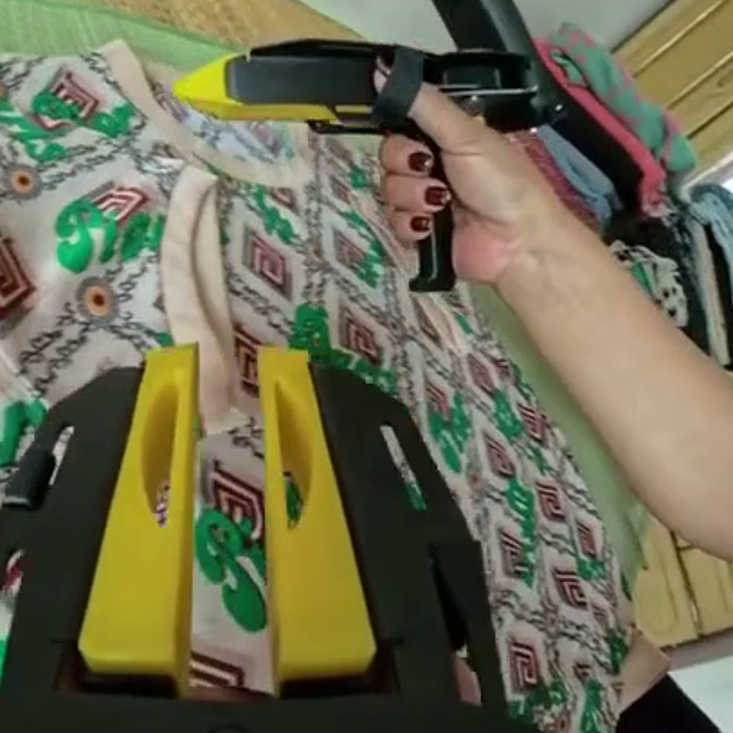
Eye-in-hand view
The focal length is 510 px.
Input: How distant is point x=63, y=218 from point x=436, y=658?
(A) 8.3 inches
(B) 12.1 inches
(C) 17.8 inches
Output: B
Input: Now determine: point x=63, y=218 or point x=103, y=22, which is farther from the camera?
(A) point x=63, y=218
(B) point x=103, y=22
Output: B
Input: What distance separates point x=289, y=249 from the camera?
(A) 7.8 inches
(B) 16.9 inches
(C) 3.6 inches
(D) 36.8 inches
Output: B
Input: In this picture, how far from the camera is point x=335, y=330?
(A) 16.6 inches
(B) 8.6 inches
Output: A
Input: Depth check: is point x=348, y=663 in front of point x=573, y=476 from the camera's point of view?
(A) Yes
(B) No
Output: A
